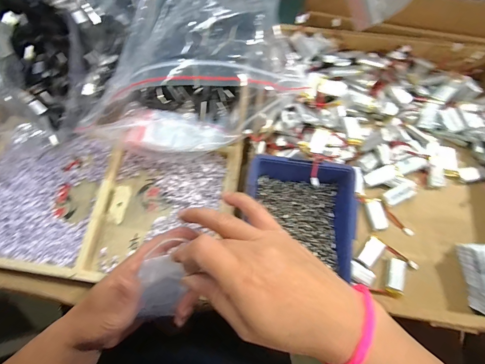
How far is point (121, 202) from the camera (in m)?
0.368
